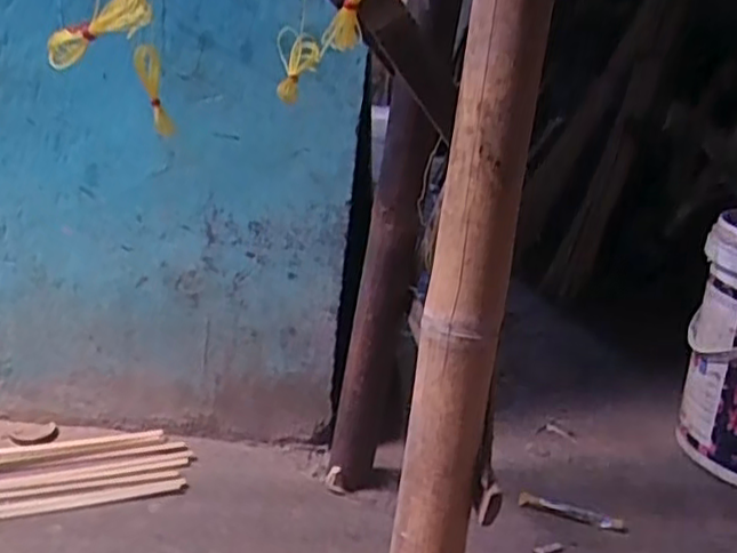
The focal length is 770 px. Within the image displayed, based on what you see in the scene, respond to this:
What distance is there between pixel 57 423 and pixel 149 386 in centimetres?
13.5

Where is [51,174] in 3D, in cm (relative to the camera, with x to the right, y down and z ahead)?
(-38.9, -12.6, 94.9)

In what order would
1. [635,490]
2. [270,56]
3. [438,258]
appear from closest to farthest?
[438,258], [270,56], [635,490]

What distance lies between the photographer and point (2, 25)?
0.89 meters

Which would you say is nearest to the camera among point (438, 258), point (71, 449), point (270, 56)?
point (438, 258)

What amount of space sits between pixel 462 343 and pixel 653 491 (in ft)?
2.40

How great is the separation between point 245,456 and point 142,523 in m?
0.20

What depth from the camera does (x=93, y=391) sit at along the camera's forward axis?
1.06 m

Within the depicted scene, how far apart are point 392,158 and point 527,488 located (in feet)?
1.74

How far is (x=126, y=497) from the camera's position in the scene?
94.9 centimetres

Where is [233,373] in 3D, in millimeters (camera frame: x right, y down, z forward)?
(-188, 134, 1075)

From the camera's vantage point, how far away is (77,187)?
37.62 inches

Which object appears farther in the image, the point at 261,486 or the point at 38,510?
the point at 261,486

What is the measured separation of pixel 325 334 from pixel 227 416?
18.3 centimetres

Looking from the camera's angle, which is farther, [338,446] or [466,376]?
[338,446]

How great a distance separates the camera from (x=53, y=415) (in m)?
1.06

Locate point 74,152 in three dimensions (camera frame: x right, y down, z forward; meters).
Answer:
(-0.356, -0.150, 0.937)

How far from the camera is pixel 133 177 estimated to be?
95.2 cm

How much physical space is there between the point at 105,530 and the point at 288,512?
21.9cm

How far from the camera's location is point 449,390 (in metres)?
0.56

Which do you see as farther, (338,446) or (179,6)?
(338,446)

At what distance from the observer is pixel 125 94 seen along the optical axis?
0.91 m

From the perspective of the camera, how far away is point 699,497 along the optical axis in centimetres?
113.9
